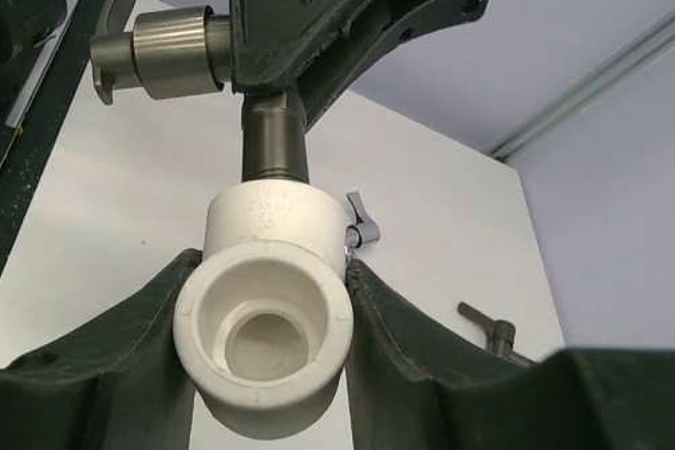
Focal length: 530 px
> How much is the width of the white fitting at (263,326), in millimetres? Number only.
34
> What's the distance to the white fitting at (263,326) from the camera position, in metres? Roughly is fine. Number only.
0.12
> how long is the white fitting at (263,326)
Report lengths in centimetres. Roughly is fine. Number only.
6
